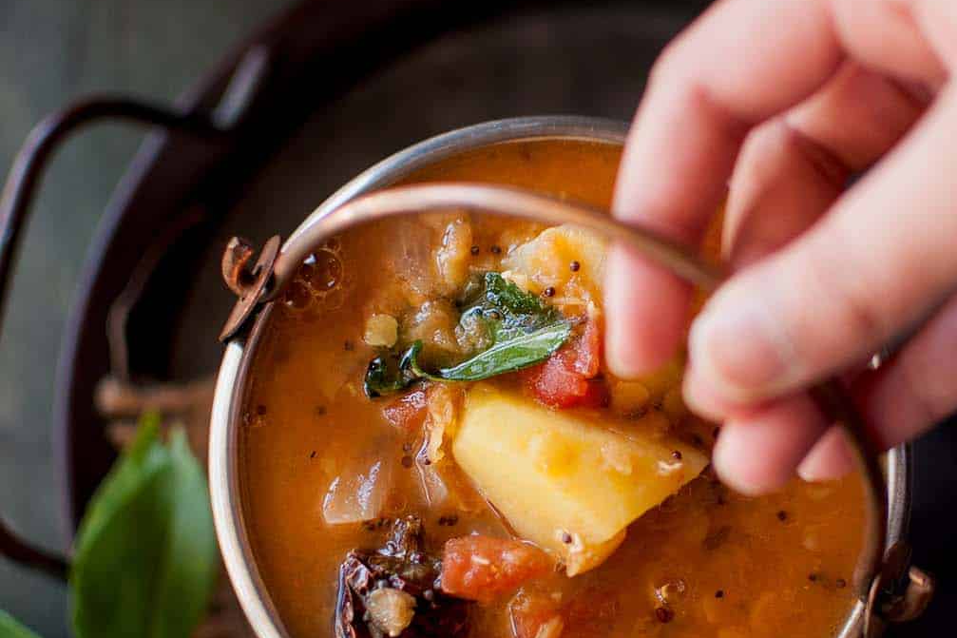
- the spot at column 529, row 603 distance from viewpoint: 37cm
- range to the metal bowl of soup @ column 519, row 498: 36cm
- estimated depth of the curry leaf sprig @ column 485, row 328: 37cm
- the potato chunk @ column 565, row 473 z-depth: 36cm
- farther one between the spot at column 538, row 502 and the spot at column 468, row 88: The spot at column 468, row 88
